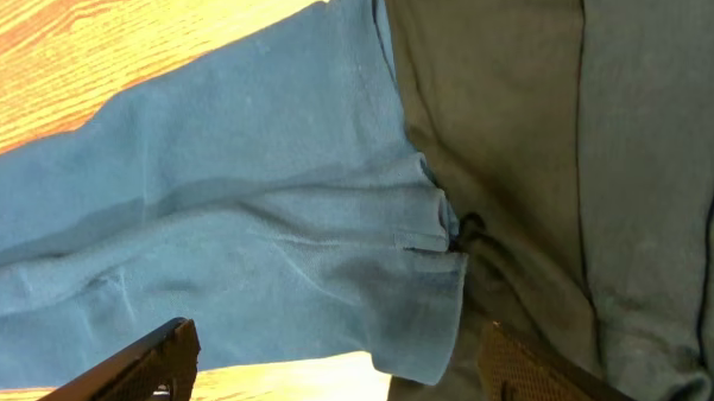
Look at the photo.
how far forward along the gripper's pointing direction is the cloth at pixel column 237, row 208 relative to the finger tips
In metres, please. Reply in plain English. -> 0.142 m.
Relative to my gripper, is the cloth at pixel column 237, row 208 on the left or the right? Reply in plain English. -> Looks like left.
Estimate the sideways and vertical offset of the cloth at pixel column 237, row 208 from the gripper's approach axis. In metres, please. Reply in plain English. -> Move the gripper 0.063 m to the left and 0.033 m down.
